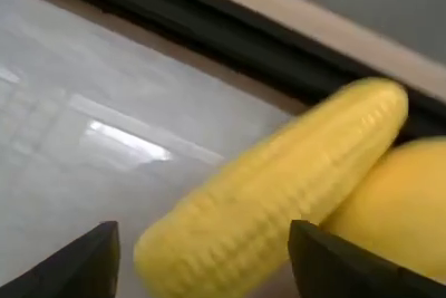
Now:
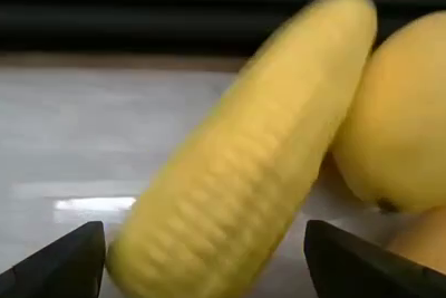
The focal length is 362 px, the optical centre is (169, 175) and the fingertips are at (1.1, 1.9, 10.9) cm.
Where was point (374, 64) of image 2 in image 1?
[382, 166]
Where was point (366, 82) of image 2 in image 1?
[370, 177]
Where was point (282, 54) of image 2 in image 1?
[323, 117]
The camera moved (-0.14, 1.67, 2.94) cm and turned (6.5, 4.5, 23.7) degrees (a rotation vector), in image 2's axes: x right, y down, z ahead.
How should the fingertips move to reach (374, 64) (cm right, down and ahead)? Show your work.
In image 1: (382, 166)
Lens distortion: small
With the camera's turn undone = (382, 166) rotated by (-6.5, -4.5, -23.7) degrees = (332, 130)
Disparity in y = 130 - 64 = 66 px
Pixels from centre = 130 - 175 = -45 px
Depth = (focal length * move down - pixels from centre * move ahead) / disparity = (362 * 1.67 - (-45) * 2.94) / 66 = (604.54 - (-132.3)) / 66 = 736.84 / 66 = 11.2 cm
Right of the camera = (x - centre x) * depth / focal length = (374 - 169) * 11.2 / 362 = 6.3 cm
Down from the camera = (y - centre y) * depth / focal length = (64 - 175) * 11.2 / 362 = -3.4 cm
Offset = (right, down, depth) - fingertips = (6.3, -3.4, 11.2) - (1.1, 1.9, 10.9) = (5.2, -5.3, 0.3) cm
Would the fingertips close on that exact spot? no
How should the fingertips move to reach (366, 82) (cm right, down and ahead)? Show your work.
In image 1: (370, 177)
Lens distortion: small
With the camera's turn undone = (370, 177) rotated by (-6.5, -4.5, -23.7) degrees = (327, 144)
Disparity in y = 144 - 82 = 62 px
Pixels from centre = 144 - 175 = -31 px
Depth = (focal length * move down - pixels from centre * move ahead) / disparity = (362 * 1.67 - (-31) * 2.94) / 62 = (604.54 - (-91.14)) / 62 = 695.68 / 62 = 11.2 cm
Right of the camera = (x - centre x) * depth / focal length = (366 - 169) * 11.2 / 362 = 6.1 cm
Down from the camera = (y - centre y) * depth / focal length = (82 - 175) * 11.2 / 362 = -2.9 cm
Offset = (right, down, depth) - fingertips = (6.1, -2.9, 11.2) - (1.1, 1.9, 10.9) = (5.0, -4.8, 0.3) cm
Would the fingertips close on that exact spot? no
